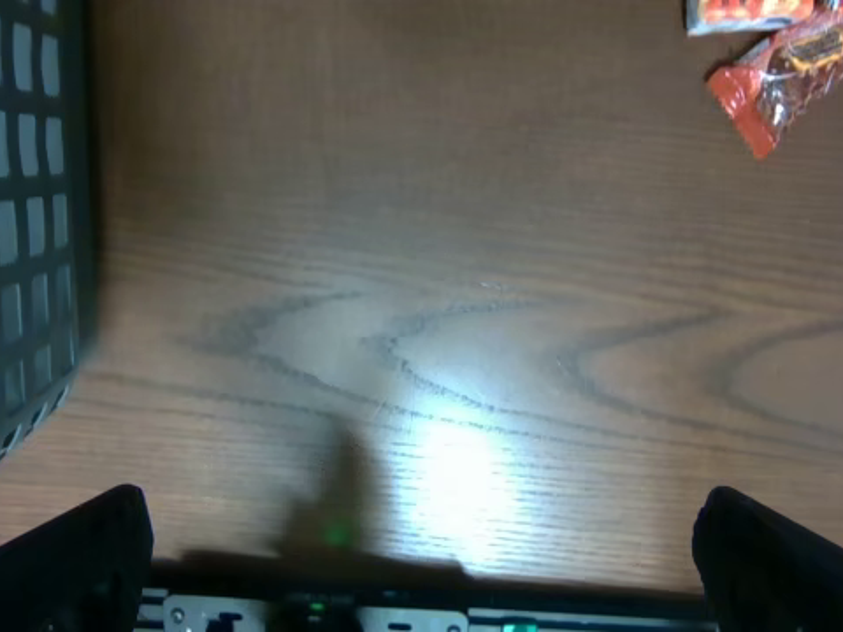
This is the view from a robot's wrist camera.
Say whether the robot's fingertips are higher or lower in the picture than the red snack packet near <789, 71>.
lower
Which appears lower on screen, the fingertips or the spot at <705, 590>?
the spot at <705, 590>
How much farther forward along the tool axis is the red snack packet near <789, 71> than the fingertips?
24.9 cm
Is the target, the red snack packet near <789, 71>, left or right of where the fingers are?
right
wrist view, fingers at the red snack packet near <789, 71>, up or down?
up
